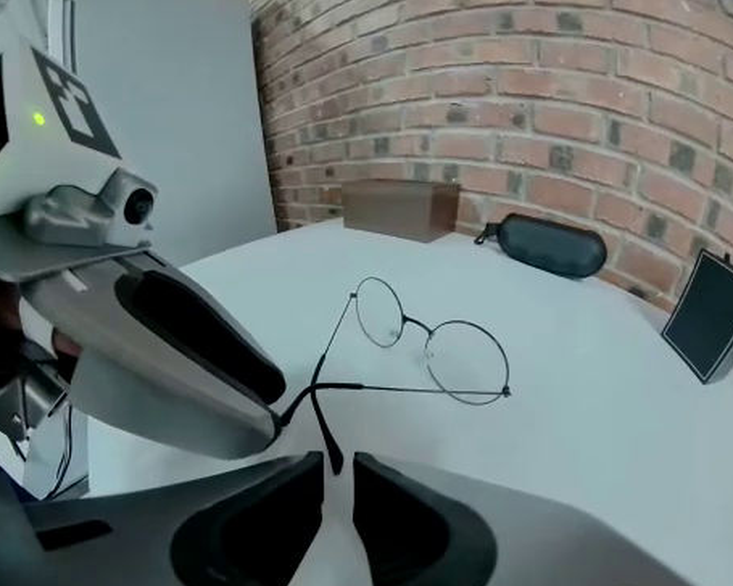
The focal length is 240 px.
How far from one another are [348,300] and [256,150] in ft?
2.239

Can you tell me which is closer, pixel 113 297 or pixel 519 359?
pixel 113 297

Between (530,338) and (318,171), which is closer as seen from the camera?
(530,338)

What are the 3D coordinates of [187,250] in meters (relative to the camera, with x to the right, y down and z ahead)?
(-0.502, -0.140, 0.591)

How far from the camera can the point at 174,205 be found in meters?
0.529

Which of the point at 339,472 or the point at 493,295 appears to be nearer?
the point at 339,472

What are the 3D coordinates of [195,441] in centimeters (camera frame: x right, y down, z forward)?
(-5.3, 4.5, 5.5)

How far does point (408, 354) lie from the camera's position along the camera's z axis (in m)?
0.189

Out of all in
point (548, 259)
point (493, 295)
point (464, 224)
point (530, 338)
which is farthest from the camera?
point (464, 224)

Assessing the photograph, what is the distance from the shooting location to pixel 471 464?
0.365 feet

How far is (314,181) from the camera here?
0.711m

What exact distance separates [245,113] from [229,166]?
172 mm

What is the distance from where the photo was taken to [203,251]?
630 millimetres

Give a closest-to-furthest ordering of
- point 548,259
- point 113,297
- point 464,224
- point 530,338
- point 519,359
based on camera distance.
point 113,297 < point 519,359 < point 530,338 < point 548,259 < point 464,224

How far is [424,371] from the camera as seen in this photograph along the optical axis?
17.4 cm

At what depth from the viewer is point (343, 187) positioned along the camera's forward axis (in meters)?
0.485

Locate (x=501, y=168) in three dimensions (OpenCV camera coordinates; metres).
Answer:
(0.241, -0.226, 0.402)

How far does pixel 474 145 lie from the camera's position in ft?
1.365

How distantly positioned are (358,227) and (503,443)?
45.5cm

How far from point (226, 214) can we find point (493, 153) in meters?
0.687

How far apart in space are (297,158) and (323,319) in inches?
27.07

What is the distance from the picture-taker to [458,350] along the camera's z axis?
193mm
